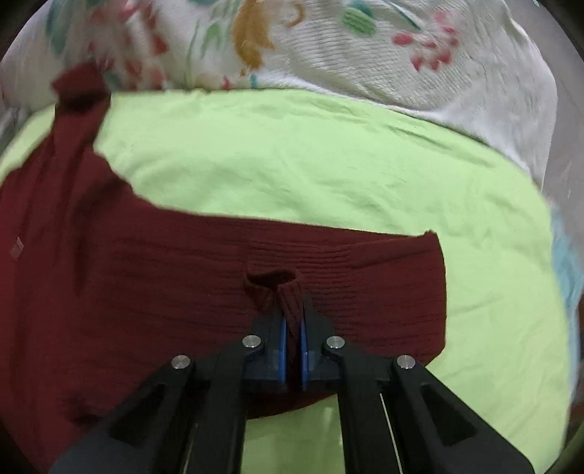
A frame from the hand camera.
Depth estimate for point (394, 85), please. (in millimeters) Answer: 254 mm
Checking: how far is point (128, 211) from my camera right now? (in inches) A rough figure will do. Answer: 6 in
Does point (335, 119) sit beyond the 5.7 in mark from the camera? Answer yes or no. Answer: yes
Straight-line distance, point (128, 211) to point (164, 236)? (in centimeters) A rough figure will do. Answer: 5 cm
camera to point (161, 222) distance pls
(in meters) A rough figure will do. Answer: 0.14 m
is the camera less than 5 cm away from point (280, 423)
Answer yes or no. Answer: no
